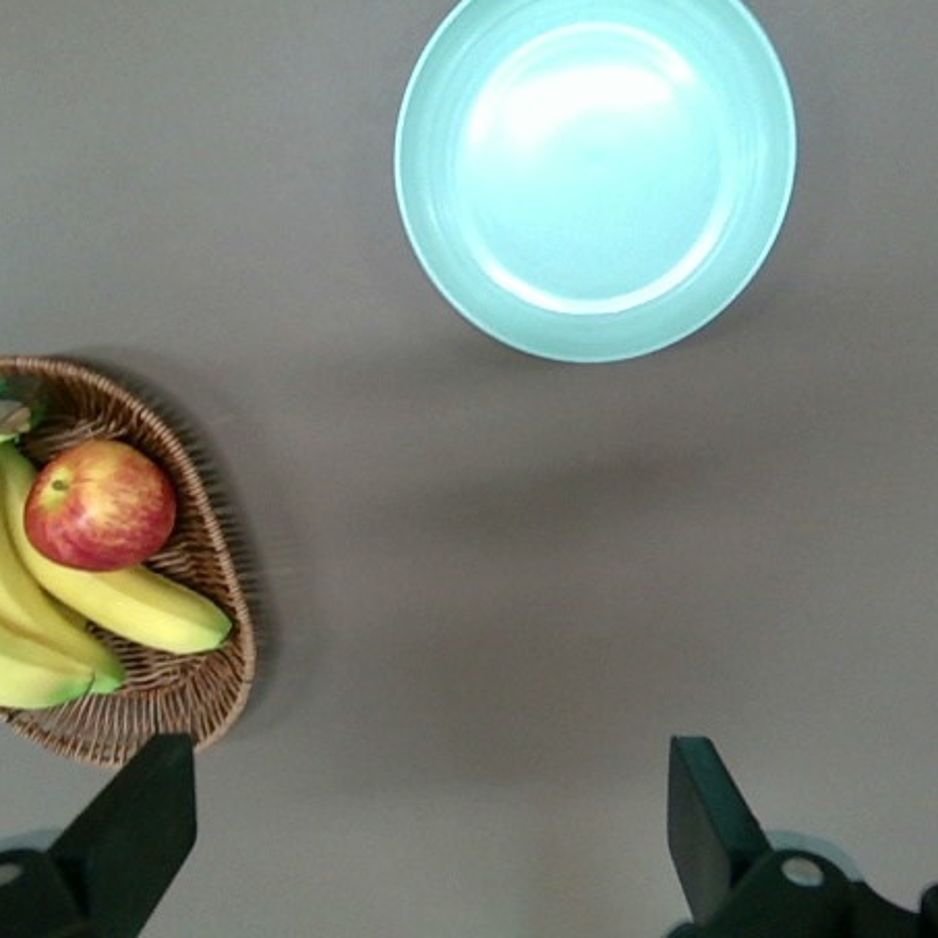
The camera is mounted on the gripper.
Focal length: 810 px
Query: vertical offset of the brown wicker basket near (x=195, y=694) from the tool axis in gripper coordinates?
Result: 13.3 cm down
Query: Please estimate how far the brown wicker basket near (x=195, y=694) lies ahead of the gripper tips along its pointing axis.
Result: 35.7 cm
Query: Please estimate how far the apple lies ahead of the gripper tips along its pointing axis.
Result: 26.4 cm
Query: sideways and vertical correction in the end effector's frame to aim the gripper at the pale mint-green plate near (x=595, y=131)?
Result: 6.7 cm right; 20.3 cm up
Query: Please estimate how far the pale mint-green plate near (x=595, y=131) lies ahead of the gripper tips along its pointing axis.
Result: 26.6 cm
